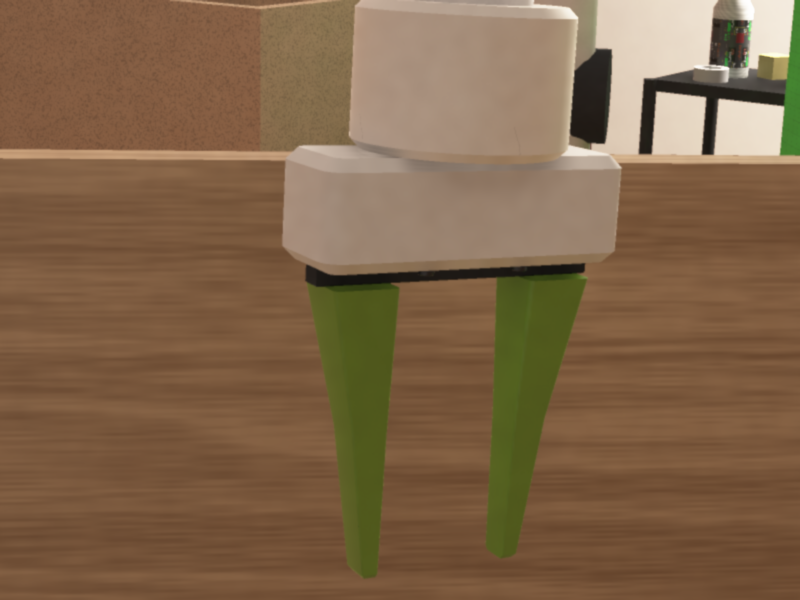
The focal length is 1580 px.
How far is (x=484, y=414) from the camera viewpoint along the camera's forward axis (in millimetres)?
708

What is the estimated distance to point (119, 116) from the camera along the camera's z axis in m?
1.01

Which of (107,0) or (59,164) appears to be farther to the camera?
(107,0)

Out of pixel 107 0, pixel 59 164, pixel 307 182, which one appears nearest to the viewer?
pixel 307 182

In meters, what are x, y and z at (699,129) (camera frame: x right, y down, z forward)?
(0.863, -0.491, 4.564)

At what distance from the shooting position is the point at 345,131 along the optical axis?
103.2 cm

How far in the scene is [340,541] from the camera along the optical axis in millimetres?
718

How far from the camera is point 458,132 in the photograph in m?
0.47

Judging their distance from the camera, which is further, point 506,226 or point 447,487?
point 447,487

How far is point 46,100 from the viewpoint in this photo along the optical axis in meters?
1.05

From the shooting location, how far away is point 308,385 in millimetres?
696

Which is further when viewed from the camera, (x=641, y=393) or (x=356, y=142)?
(x=641, y=393)

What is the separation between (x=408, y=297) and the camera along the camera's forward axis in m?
0.69

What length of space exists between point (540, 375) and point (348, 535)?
8.3 cm

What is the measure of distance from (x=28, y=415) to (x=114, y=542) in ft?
0.23

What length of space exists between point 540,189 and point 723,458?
271 mm

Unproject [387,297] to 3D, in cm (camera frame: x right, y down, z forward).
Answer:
(-0.4, -0.1, 49.1)

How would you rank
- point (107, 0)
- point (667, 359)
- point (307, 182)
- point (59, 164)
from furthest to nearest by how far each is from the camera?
point (107, 0) > point (667, 359) > point (59, 164) > point (307, 182)

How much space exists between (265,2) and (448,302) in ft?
2.17

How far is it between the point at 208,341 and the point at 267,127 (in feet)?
0.99

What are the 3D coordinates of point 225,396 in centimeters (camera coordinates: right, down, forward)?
(-7.6, 4.2, 69.3)

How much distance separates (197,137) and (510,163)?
1.750ft

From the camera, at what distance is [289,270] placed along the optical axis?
2.233 feet
